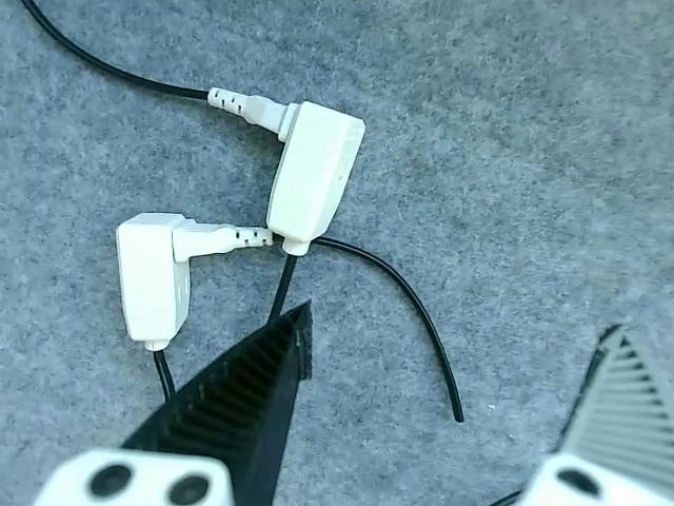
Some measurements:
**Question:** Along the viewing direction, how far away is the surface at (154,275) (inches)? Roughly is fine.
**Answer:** 7 in

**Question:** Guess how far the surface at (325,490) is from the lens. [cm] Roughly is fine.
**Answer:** 23 cm

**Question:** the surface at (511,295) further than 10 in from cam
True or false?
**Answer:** False

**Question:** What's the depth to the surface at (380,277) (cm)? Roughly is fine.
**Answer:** 20 cm

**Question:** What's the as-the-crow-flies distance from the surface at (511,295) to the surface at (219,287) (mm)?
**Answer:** 125 mm

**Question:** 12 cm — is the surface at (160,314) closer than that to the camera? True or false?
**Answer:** False

